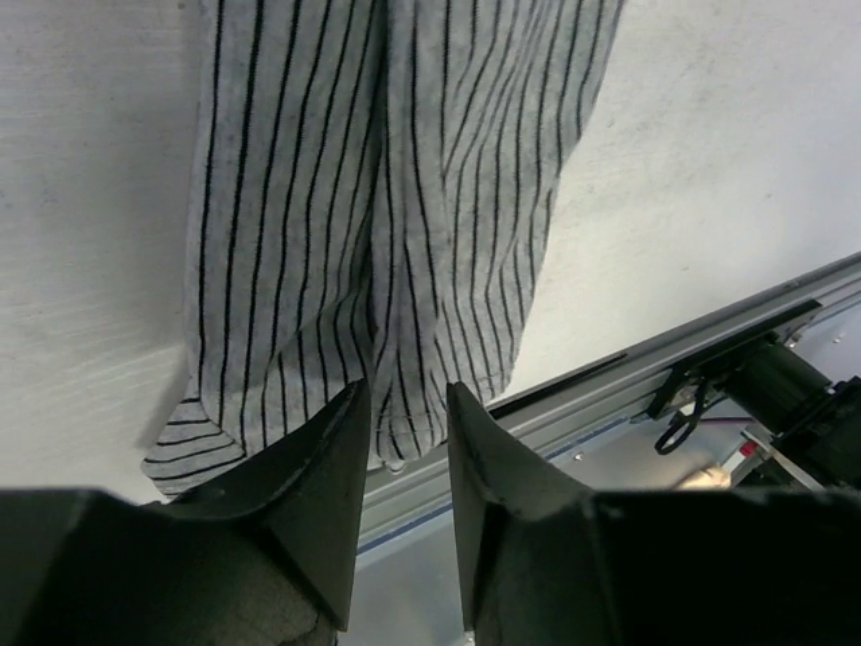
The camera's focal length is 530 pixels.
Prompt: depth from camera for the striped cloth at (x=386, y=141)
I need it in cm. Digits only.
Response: 12.7

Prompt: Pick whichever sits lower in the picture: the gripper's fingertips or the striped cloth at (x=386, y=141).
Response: the gripper's fingertips

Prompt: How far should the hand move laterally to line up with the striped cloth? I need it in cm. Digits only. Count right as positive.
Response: -0.5

